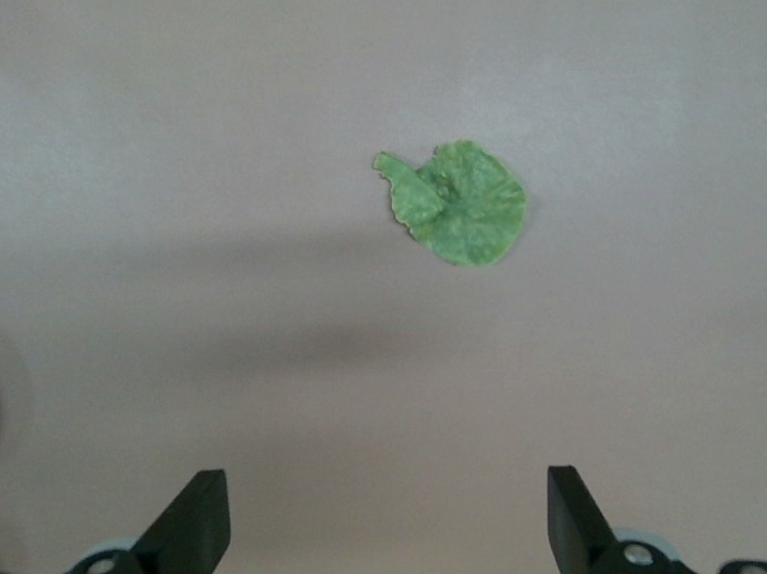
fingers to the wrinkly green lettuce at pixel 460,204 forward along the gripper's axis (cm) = 34.2
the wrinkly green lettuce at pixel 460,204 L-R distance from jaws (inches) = right: 1.8
